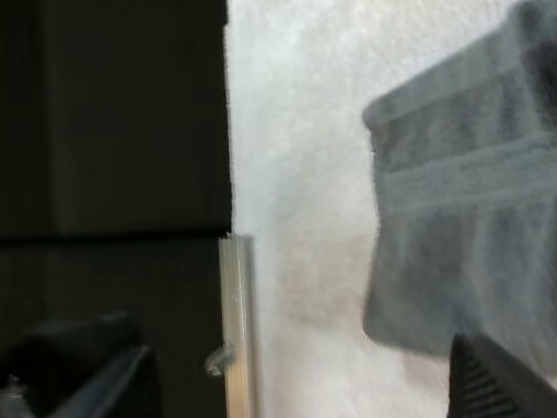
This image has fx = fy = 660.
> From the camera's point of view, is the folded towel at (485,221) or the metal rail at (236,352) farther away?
The metal rail.
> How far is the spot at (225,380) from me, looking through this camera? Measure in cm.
72.8 centimeters.
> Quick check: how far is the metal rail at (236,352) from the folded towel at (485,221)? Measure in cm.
42.8 centimeters.
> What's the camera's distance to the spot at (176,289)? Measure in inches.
47.3 inches.
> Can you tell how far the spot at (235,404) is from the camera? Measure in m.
0.696 meters.
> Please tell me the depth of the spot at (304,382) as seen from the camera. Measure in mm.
532 millimeters.
